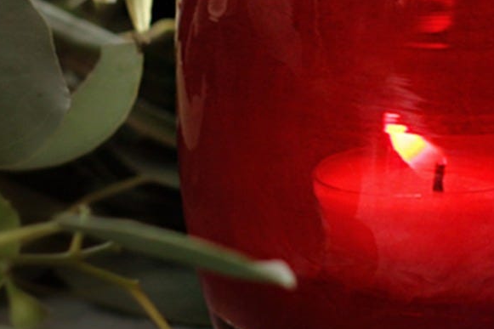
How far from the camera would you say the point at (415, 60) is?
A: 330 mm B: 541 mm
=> A: 330 mm
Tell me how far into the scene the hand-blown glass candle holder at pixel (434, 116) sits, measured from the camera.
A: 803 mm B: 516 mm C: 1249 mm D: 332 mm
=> D: 332 mm
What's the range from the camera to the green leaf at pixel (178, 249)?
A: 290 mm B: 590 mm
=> A: 290 mm
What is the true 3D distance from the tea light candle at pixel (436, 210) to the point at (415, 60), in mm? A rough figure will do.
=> 24 mm
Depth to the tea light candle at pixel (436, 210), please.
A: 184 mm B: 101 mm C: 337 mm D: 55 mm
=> C: 337 mm
